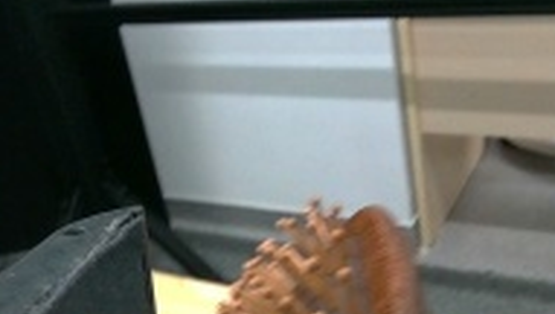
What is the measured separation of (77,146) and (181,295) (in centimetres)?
104.3

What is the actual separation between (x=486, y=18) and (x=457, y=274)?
612mm

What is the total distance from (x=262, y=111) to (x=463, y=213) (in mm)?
628

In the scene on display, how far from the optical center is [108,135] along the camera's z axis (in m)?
1.567

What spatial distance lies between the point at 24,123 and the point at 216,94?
448mm

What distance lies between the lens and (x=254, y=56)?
1.544 m

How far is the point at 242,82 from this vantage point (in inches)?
62.76

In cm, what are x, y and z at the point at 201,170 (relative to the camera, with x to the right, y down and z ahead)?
(-20.1, 3.8, 179.9)

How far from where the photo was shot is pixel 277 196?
67.19 inches

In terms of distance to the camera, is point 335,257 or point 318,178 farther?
point 318,178

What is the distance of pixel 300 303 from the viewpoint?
15.4 centimetres

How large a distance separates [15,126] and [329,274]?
60.94 inches

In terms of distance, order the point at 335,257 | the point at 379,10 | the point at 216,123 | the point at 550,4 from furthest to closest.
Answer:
the point at 216,123 → the point at 379,10 → the point at 550,4 → the point at 335,257

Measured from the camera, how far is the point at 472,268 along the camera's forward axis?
1494 millimetres

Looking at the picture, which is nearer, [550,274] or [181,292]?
[181,292]

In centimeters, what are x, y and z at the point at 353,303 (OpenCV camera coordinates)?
(1.8, 3.5, 14.8)

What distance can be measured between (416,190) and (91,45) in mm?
805

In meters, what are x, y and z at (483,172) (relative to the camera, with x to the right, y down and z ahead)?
(0.642, 0.048, 1.895)

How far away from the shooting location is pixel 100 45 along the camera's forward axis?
1454mm

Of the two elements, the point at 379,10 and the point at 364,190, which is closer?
the point at 379,10

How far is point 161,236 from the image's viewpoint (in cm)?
157.1

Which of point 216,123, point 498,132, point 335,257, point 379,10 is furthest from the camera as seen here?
point 216,123

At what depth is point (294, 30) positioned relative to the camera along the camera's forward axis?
1457mm
